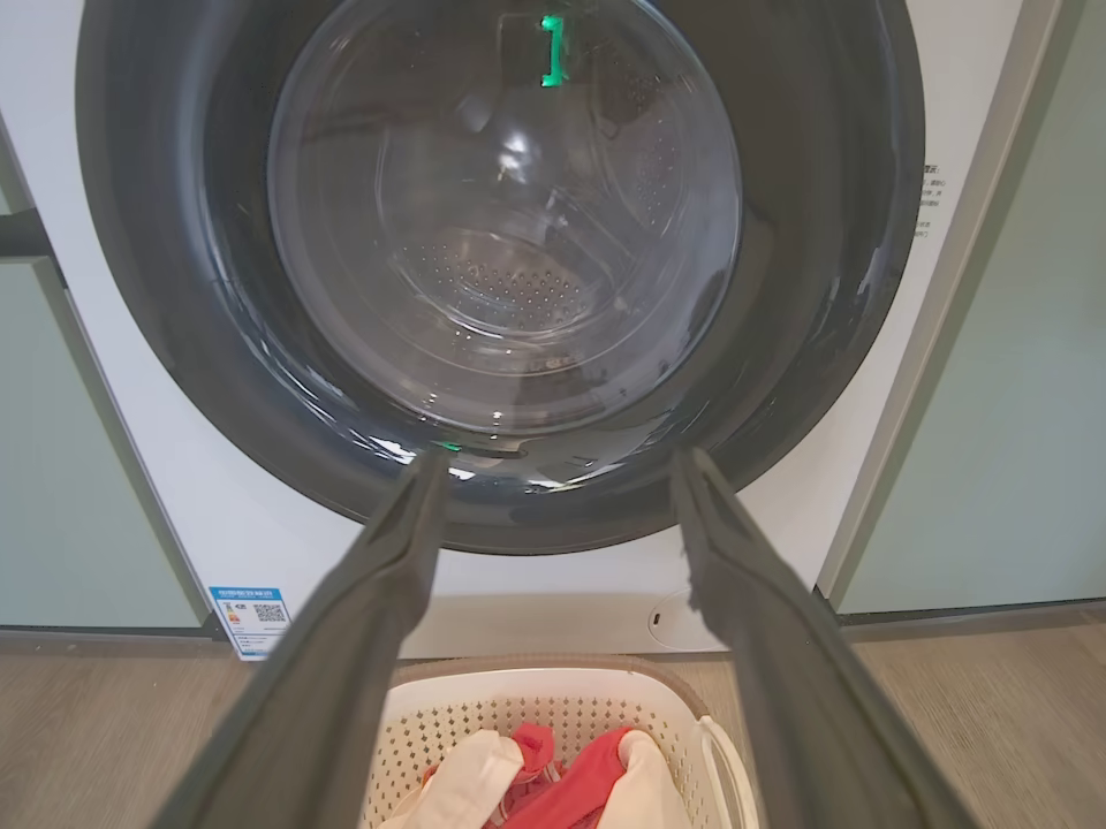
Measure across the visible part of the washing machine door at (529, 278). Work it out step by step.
Physical span ≈ 47.5 cm
Edge pixels: (114, 278), (900, 278)
Apparent span = 900 - 114 = 786 px
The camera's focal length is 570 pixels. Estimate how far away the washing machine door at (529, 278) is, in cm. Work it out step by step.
Depth = focal length · physical span / apparent span = 570 · 47.5 / 786 = 34.4 cm
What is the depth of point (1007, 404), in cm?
47.0
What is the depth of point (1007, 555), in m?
0.578
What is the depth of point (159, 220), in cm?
33.0
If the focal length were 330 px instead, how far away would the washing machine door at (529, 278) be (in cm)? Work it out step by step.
Depth = focal length · physical span / apparent span = 330 · 47.5 / 786 = 19.9 cm
